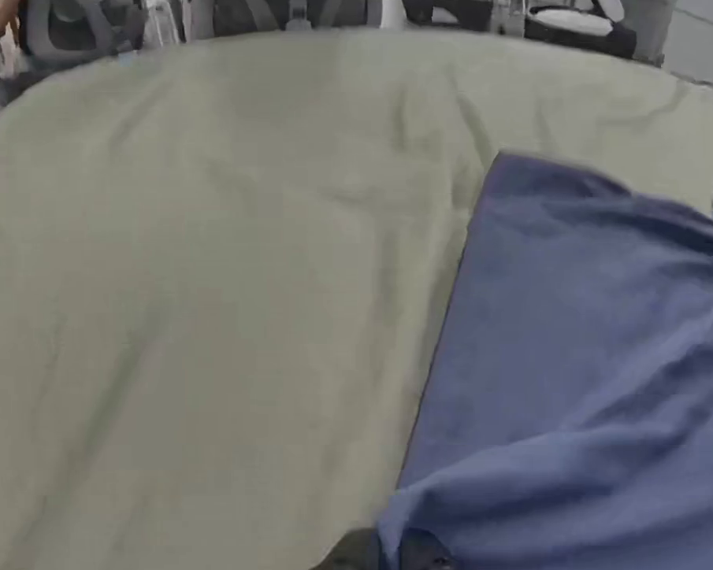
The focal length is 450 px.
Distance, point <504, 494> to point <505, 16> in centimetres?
Going straight from point <504, 494> to point <505, 16> covers 392.6 cm.
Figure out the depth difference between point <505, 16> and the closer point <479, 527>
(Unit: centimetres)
The extra depth of point <505, 16> over point <479, 527> is 299.3 cm.
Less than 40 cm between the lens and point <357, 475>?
Yes.
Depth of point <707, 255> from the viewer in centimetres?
From the lens, point <707, 255> is about 30.1 cm away.
